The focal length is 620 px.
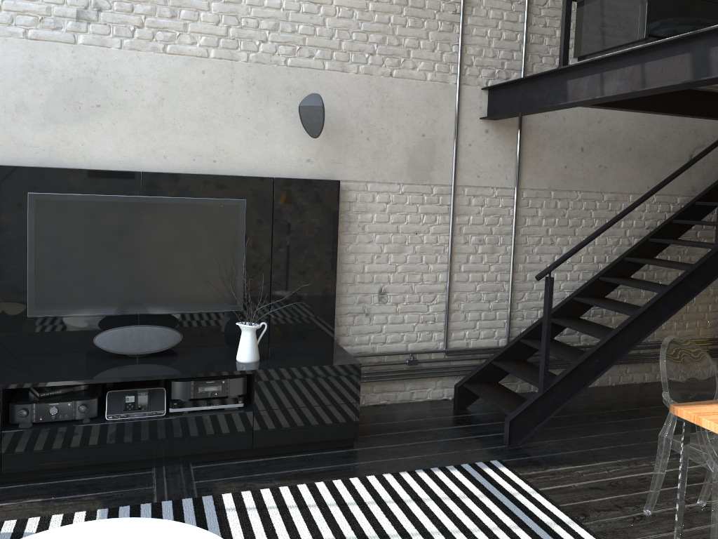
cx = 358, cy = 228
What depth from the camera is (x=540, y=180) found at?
514 cm

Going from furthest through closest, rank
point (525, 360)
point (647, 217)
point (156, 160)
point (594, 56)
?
point (647, 217) → point (525, 360) → point (156, 160) → point (594, 56)

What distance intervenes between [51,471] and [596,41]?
4.03 meters

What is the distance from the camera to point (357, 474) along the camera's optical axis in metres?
3.65

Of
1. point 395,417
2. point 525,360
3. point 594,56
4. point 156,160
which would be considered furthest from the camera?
point 525,360

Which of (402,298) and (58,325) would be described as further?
(402,298)

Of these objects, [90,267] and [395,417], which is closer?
[90,267]

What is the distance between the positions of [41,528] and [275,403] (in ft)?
4.51

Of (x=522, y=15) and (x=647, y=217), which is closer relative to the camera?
(x=522, y=15)

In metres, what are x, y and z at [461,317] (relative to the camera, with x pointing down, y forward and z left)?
(0.71, 5.00, -0.83)

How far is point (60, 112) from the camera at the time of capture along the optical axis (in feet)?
12.9

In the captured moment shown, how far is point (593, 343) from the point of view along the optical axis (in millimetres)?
5463

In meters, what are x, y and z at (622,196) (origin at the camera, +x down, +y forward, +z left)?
(-0.28, 5.44, -2.32)

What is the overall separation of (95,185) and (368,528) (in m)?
2.61

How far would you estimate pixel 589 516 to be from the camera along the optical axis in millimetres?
3270

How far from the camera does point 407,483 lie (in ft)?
11.6

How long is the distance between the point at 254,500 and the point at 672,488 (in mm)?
2421

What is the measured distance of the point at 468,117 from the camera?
16.0ft

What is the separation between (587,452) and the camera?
4089mm

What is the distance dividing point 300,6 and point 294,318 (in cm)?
221

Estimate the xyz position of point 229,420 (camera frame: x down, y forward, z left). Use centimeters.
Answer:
(115, 373, 78)

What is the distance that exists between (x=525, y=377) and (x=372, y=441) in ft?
3.96

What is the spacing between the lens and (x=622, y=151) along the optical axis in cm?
540
